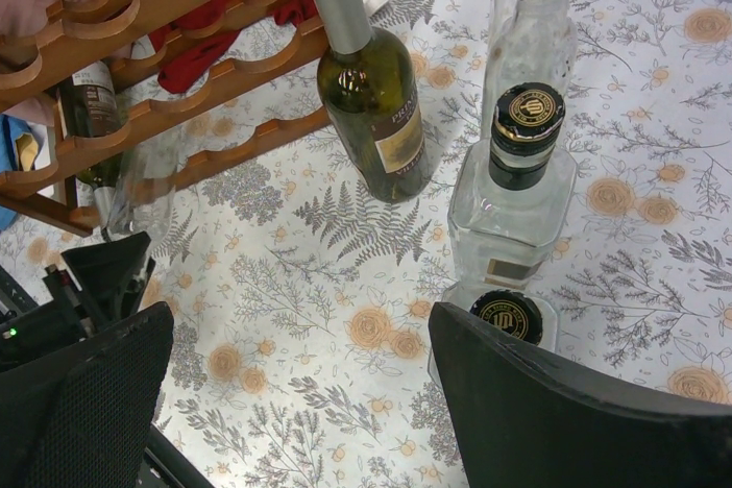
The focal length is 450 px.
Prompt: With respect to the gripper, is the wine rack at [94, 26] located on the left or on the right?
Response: Aligning the TCP with the wine rack requires a shift to the left.

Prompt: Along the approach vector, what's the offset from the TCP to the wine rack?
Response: Looking down the gripper's axis, the fingertips are behind the wine rack by 29.1 centimetres.

